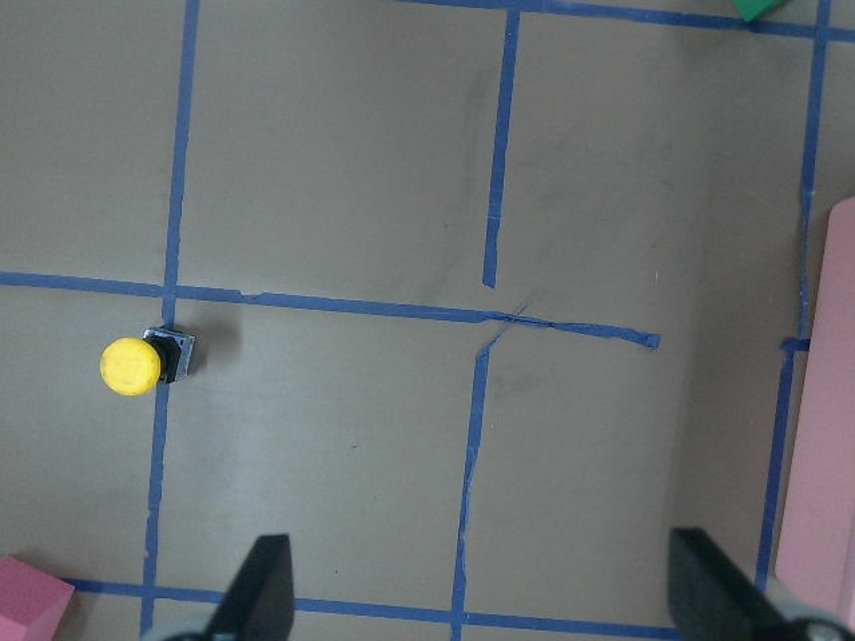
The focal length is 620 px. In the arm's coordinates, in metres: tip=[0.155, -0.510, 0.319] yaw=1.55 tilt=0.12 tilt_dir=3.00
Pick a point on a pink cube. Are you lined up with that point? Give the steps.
Pink cube: at (34, 597)
Going straight down, the gripper lands at: (444, 404)
Gap right in the image ≈ -0.306 m
Gap up in the image ≈ -0.133 m
Image right, in the arm's axes = (cos(yaw), sin(yaw)) = (cos(1.55), sin(1.55)) = (0.021, 1.000)
Image up, in the arm's axes = (-sin(yaw), cos(yaw)) = (-1.000, 0.021)
Move = gap right · image right + gap up · image up = -0.306 · (0.021, 1.000) + (-0.133) · (-1.000, 0.021) = (0.127, -0.309) m
Goal = tip + move = (0.155, -0.510) + (0.127, -0.309) = (0.282, -0.819) m
Distance to move = √(0.127² + (-0.309)²) = 0.334 m
Lined up (within 0.02 m)? 0.334 ≥ 0.02, so no
